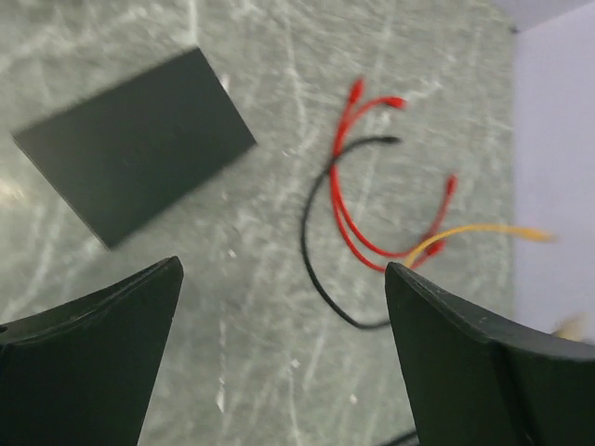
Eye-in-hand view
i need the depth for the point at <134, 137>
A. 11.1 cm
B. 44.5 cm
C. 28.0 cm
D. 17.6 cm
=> C
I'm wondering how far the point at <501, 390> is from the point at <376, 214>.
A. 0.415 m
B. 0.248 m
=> A
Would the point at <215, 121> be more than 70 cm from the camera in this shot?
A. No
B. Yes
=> A
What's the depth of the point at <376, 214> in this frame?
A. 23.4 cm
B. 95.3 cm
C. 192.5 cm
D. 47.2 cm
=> D
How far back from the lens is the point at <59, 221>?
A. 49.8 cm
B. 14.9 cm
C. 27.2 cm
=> C
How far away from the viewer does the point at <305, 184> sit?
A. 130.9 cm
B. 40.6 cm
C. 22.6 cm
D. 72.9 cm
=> B
